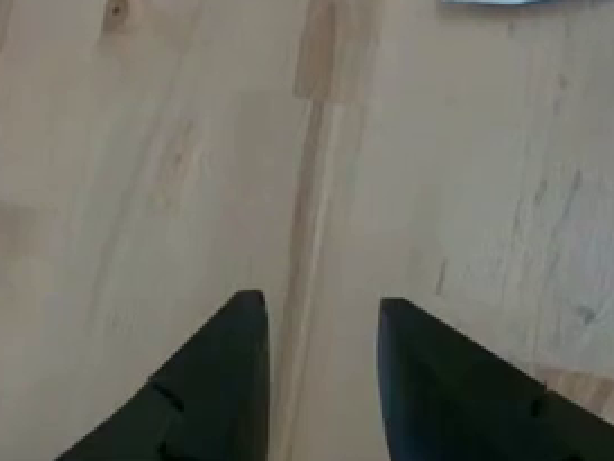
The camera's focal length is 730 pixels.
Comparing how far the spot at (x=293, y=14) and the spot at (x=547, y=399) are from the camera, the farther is the spot at (x=293, y=14).
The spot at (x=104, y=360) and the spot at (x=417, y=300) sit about 9.2 centimetres from each other.
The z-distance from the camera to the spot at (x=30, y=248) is 22.0 centimetres.
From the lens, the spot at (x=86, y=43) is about 22.5 centimetres away.
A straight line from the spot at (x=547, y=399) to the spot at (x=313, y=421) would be 13.6 centimetres long.
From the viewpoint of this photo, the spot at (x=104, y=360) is 21.3 centimetres away.
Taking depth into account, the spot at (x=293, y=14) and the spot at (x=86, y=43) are 6.6 centimetres apart.
